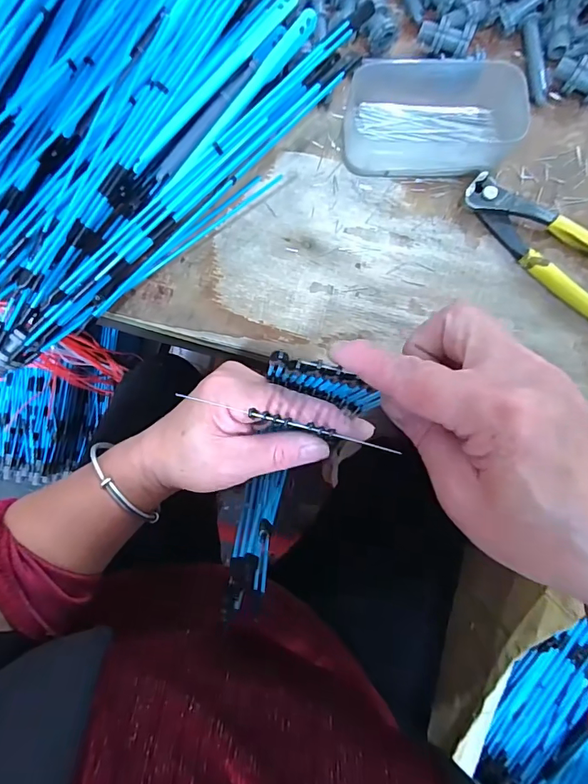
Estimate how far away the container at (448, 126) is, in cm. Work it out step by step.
Edges: (343, 119), (531, 118)
Real span ~ 13.8 cm
Span in the image = sqrt((531 - 343)**2 + (119 - 118)**2) = 188 px
Focal length ~ 460 px
Depth = focal length * real span / span in the image = 460 * 13.8 / 188 = 33.8 cm
